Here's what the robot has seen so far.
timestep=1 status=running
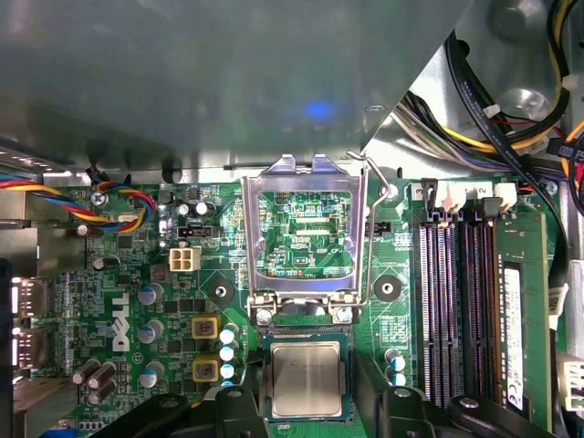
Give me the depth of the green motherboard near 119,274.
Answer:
16.5cm.
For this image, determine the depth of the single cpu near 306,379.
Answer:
15.4cm.
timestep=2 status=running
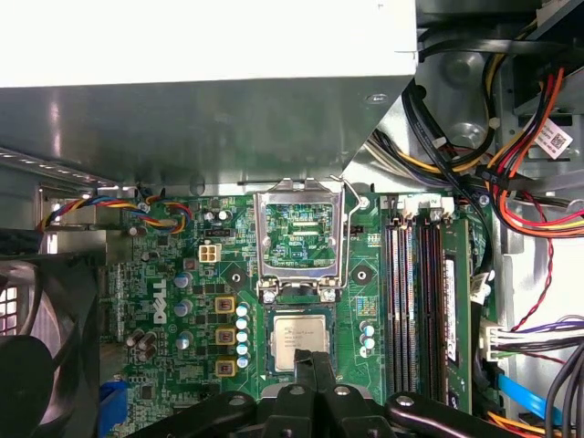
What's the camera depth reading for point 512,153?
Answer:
17.7cm.
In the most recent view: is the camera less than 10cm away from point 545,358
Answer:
No.
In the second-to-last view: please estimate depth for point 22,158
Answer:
14.2cm.
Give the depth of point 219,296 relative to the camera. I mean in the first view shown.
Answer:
16.4cm.
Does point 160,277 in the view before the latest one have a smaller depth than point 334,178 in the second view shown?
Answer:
Yes.
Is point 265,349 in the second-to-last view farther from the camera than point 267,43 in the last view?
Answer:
Yes.
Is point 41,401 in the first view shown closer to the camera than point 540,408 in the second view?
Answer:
Yes.
